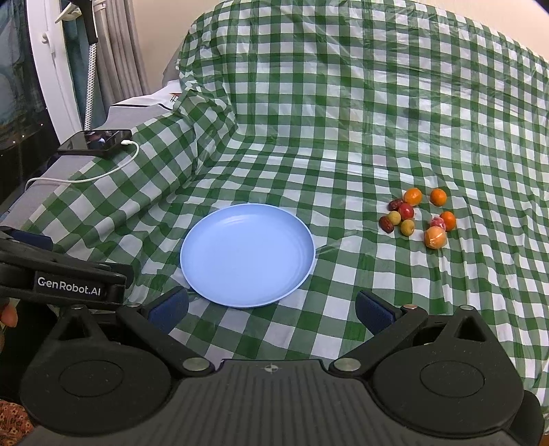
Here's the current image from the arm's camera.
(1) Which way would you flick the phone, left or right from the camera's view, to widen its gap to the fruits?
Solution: left
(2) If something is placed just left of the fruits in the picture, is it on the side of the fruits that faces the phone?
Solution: yes
